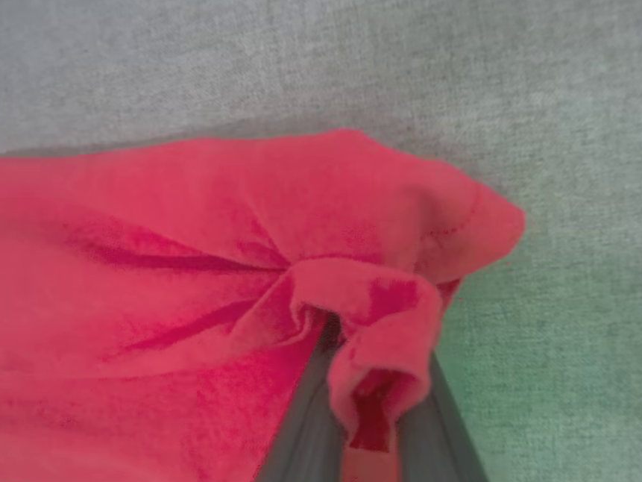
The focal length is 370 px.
### Tell me the distance from the viewpoint to point (x=150, y=26). Reply in plain English.
Close to 15.7 cm.

### Tell me the distance from the viewpoint to point (x=534, y=110). Reply in plain English.
Close to 11.1 cm.

### Tell me the distance from the viewpoint to point (x=476, y=361). Reply in plain English.
Close to 12.1 cm.

### Tell me the distance from the viewpoint to point (x=112, y=384). Reply in plain English.
Close to 15.4 cm.

### Tell me the distance from the viewpoint to point (x=234, y=268). Reply in plain English.
Close to 13.7 cm.

### Tell me the distance from the viewpoint to point (x=214, y=101). Reply in plain English.
Close to 14.7 cm.

### How far is it from point (x=534, y=110) over to point (x=112, y=384)? Reply in plain English.
approx 18.5 cm

